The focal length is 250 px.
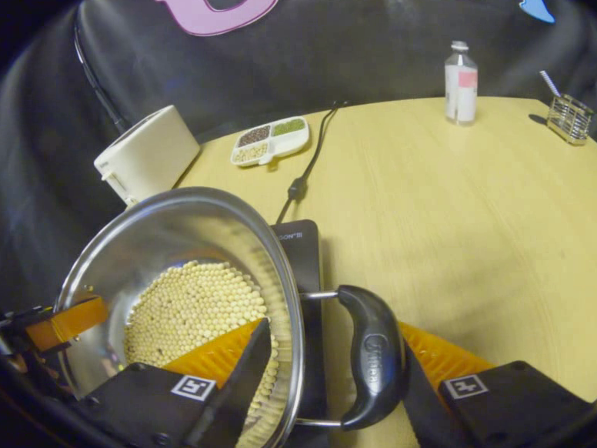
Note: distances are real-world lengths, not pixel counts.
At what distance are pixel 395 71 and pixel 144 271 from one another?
635 mm

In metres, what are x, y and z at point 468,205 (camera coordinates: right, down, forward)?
(0.208, -0.026, 0.256)

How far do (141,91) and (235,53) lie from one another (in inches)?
11.53

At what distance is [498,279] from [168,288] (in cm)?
33.4

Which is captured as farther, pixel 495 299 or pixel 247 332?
pixel 495 299

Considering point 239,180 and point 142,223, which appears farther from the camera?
point 239,180

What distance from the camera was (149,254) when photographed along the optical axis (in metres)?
0.230

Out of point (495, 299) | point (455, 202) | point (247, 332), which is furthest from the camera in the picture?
point (455, 202)

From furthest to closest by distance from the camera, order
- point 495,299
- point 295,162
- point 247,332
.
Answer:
point 295,162 > point 495,299 > point 247,332

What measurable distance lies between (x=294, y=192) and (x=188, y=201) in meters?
0.174

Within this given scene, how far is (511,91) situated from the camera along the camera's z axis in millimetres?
388

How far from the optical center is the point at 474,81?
285mm

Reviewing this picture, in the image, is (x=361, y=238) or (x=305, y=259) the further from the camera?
(x=361, y=238)

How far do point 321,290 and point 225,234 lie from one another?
0.308 feet

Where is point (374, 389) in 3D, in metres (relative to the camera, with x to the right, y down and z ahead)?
(0.030, 0.082, 0.082)

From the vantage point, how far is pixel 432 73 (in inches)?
16.69

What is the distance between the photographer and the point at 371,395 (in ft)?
0.263

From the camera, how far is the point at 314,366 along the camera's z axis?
0.149 meters

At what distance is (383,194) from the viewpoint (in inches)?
12.37

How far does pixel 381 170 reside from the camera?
0.347m

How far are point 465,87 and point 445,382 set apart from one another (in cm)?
47.8

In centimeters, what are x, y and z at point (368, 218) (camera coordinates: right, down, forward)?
(8.4, -0.7, 29.4)

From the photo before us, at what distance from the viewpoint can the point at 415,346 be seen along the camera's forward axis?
0.335 ft
